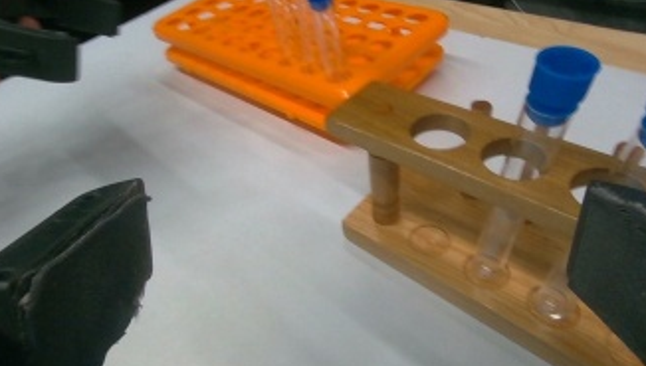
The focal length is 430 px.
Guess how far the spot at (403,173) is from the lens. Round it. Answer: 25 cm
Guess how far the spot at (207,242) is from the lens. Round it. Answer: 26 cm
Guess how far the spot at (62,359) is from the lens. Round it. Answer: 6 cm
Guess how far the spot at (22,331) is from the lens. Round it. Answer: 6 cm
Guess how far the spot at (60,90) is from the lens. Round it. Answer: 43 cm
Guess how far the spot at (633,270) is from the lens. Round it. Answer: 7 cm
